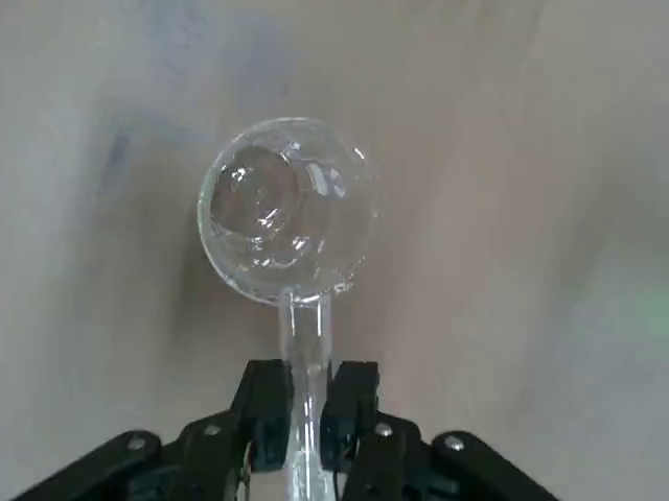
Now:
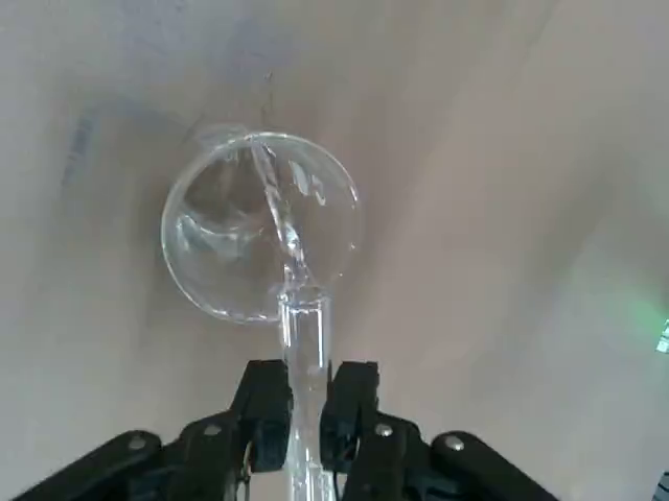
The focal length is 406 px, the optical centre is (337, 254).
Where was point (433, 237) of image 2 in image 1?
[449, 239]
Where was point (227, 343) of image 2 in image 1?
[256, 354]
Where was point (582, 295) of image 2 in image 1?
[608, 295]
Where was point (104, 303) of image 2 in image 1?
[137, 314]
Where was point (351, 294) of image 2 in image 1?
[374, 300]
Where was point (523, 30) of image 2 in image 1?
[513, 40]
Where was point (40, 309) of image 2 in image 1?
[78, 322]
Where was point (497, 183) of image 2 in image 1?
[506, 183]
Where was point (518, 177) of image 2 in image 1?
[527, 177]
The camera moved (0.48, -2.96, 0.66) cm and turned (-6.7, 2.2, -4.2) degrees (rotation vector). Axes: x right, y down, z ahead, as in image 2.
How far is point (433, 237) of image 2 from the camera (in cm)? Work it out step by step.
Match in image 1: (449, 239)
Lens distortion: small
With the camera's turn undone = (449, 239) rotated by (6.7, -2.2, 4.2) degrees = (436, 199)
Disparity in y = 199 - 237 = -38 px
Pixels from centre = 199 - 254 = -55 px
Depth = (focal length × move down - pixels from centre × move ahead) / disparity = (406 × (-2.96) - (-55) × 0.66) / (-38) = (-1201.76 - (-36.3)) / (-38) = -1165.46 / (-38) = 30.7 cm
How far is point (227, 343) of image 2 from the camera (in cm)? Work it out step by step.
Match in image 1: (256, 354)
Lens distortion: small
With the camera's turn undone = (256, 354) rotated by (6.7, -2.2, 4.2) degrees = (236, 299)
Disparity in y = 299 - 343 = -44 px
Pixels from centre = 299 - 254 = 45 px
Depth = (focal length × move down - pixels from centre × move ahead) / disparity = (406 × (-2.96) - 45 × 0.66) / (-44) = (-1201.76 - 29.7) / (-44) = -1231.46 / (-44) = 28.0 cm
